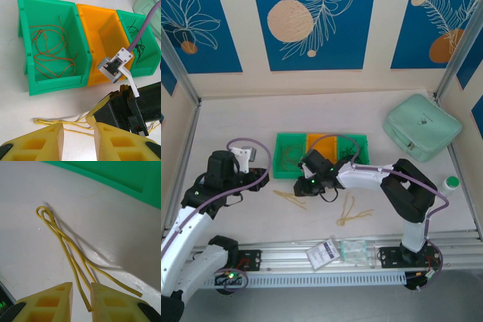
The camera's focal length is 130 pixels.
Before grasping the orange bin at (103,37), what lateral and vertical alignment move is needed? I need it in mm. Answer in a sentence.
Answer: The in-plane displacement between the gripper axis and the orange bin at (103,37) amounts to 74 millimeters to the right and 19 millimeters up.
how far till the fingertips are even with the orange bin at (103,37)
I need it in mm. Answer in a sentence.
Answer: In the pointing direction, the distance still to close between the jaws and the orange bin at (103,37) is 331 millimeters.
